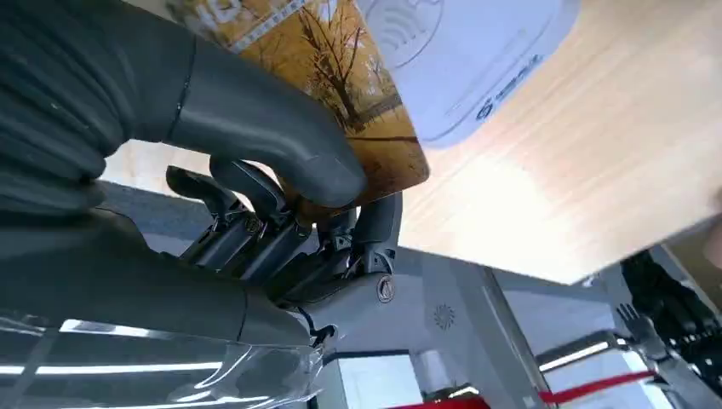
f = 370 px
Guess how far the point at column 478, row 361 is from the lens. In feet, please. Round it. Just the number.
4
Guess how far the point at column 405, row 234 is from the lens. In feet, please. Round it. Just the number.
1
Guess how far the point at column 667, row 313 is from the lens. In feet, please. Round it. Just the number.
5
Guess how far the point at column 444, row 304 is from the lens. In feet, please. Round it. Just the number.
5
